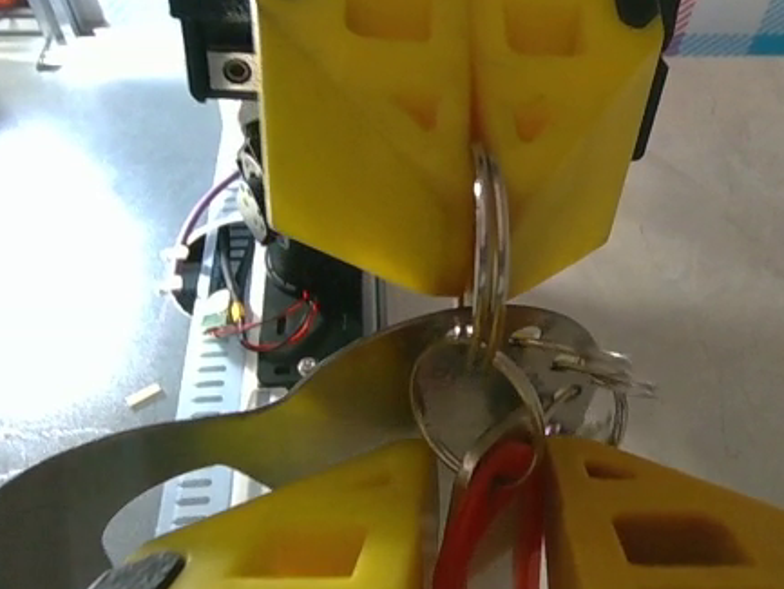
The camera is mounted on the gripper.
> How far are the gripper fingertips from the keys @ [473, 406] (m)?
0.011 m
